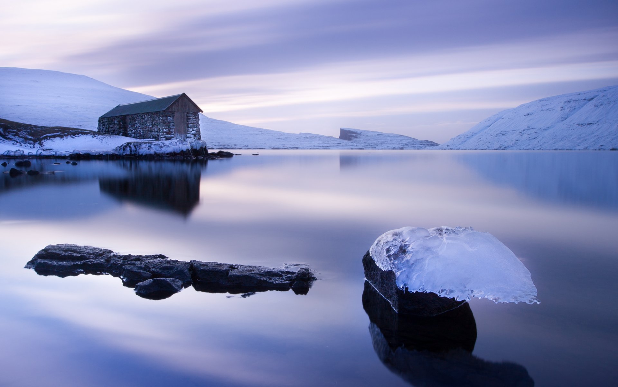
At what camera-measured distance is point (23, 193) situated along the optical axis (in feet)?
45.3

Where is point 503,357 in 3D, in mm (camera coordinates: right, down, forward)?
(1663, 1395, 3504)

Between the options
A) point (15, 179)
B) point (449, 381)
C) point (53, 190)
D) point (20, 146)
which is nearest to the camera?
point (449, 381)

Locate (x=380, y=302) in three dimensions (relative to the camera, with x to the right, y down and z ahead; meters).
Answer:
(0.80, 1.22, 4.61)

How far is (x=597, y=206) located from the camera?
1248 cm

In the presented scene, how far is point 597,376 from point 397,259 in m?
1.91

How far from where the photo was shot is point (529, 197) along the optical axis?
1466 centimetres

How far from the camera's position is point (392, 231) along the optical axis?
5.06m

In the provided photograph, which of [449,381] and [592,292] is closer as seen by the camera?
[449,381]

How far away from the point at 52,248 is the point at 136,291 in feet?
7.38

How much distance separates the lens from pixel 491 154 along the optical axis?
73000 mm

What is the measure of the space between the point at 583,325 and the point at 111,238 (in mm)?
7351

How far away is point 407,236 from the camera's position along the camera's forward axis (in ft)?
15.3

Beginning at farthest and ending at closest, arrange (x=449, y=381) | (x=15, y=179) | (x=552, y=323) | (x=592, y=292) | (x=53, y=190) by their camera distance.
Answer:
(x=15, y=179) → (x=53, y=190) → (x=592, y=292) → (x=552, y=323) → (x=449, y=381)

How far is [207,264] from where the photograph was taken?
5.48 meters

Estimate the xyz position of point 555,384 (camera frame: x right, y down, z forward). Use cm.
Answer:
(188, 146, 313)

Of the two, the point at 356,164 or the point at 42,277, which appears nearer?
the point at 42,277

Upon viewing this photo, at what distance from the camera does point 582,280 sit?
5410 mm

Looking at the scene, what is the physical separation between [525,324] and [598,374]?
0.90 meters

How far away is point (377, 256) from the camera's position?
16.0ft

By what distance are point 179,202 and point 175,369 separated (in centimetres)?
957

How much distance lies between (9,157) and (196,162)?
15614 millimetres

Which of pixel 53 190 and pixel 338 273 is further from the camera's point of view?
pixel 53 190
